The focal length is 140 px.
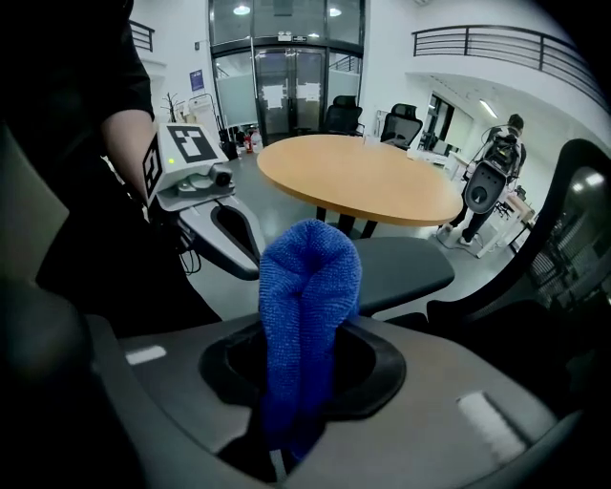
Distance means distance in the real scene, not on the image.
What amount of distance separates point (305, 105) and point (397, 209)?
4.072 meters

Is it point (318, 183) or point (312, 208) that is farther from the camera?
point (312, 208)

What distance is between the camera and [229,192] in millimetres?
177

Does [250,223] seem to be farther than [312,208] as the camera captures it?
No

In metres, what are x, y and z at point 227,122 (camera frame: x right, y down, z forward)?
(-1.945, -2.850, 2.740)

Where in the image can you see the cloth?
(307,287)

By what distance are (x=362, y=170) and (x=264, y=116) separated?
3.827m

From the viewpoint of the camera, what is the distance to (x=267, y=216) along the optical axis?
150.1 cm

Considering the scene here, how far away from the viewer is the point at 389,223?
0.327 metres

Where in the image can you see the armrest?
[405, 267]

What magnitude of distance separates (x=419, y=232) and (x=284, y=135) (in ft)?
12.428

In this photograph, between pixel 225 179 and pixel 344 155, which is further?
pixel 344 155

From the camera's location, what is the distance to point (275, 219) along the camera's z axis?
4.822 ft

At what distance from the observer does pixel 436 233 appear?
131.5 centimetres

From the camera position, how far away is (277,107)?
108.71 inches

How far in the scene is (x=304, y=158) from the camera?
556 mm

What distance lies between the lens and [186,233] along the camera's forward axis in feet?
0.417

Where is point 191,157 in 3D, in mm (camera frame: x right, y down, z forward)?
(-128, -90, 123)

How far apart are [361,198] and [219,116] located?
13.251 ft
